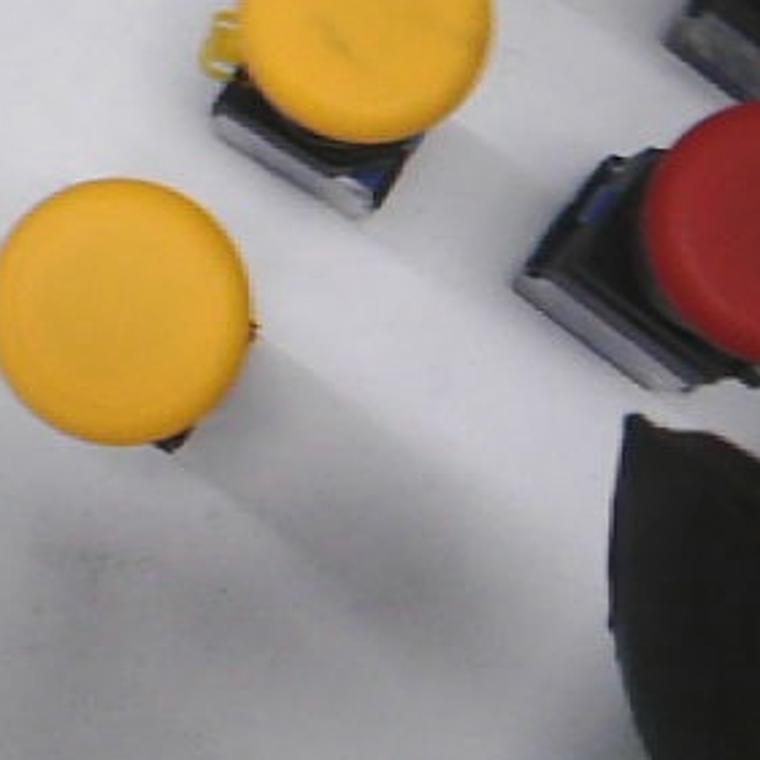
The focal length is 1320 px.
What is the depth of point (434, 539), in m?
0.252
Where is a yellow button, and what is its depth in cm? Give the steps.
Pixel: (117, 285)
Endpoints: (26, 217), (213, 404)
Size in the image = √((213 - 26)² + (404 - 217)²) = 264 px
Physical size ≈ 3.8 cm
Distance = focal length · physical size / size in the image = 1320 · 3.8 / 264 = 19.0 cm
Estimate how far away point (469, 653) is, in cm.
24.9
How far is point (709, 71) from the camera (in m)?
0.265
